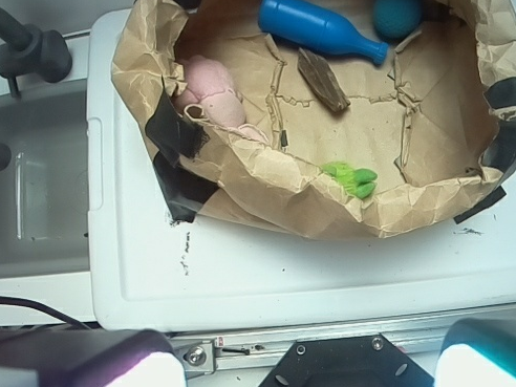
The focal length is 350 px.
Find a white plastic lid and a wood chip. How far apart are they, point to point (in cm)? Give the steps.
White plastic lid: pixel (294, 275), depth ≈ 28.8 cm
Wood chip: pixel (323, 80), depth ≈ 28.5 cm
Difference in the image plane ≈ 16.4 cm
Depth difference = 28.8 − 28.5 = 0.3 cm
Total distance = √(difference in the image plane² + depth difference²) = √(16.4² + 0.3²) = 16.4 cm
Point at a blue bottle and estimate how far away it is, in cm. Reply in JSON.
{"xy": [317, 26], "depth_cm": 27.6}
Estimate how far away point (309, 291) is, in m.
0.287
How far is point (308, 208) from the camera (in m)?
0.186
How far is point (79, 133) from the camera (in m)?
0.306
